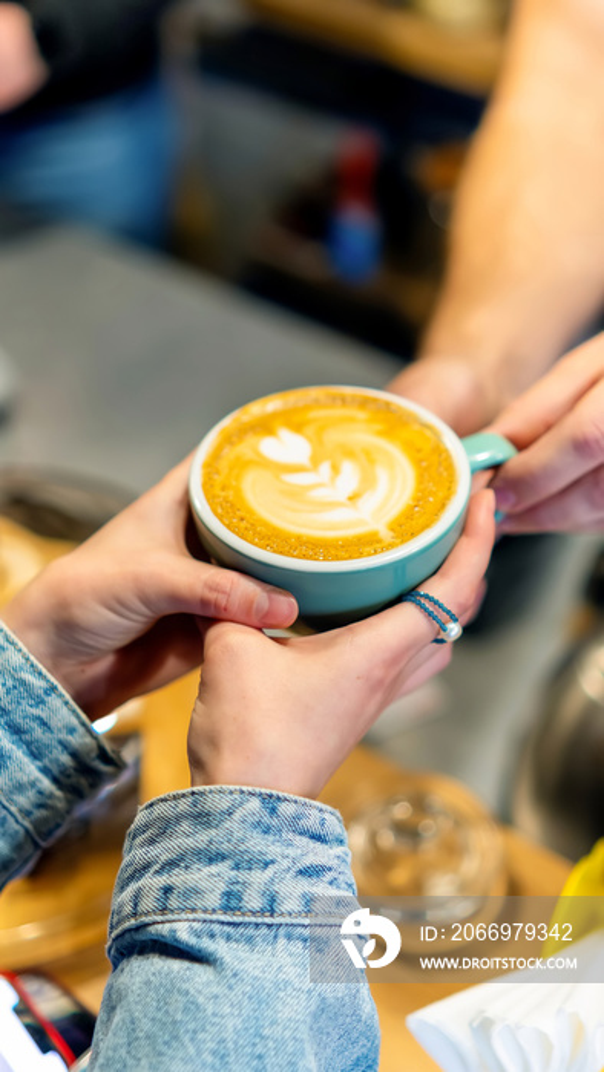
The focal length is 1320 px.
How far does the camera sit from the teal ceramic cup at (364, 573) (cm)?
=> 46.3
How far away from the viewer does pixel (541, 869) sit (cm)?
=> 55.6
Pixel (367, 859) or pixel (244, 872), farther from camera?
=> pixel (367, 859)
